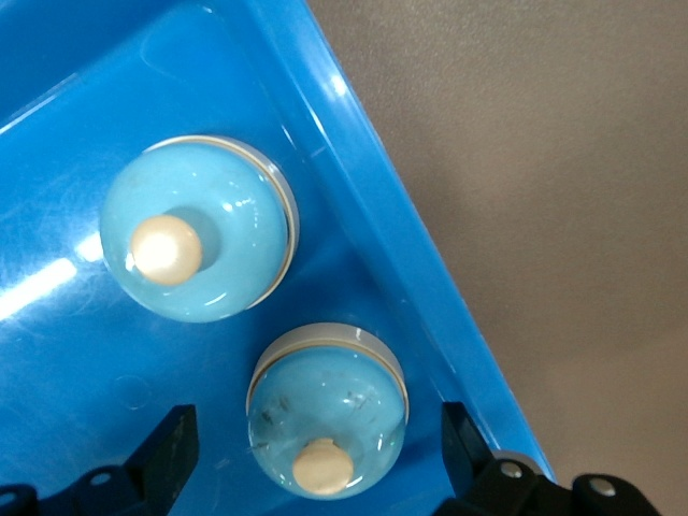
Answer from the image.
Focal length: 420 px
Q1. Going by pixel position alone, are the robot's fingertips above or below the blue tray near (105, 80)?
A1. below

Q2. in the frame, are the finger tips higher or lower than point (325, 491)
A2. higher

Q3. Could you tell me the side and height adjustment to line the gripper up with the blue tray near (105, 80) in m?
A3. left by 0.072 m, up by 0.123 m

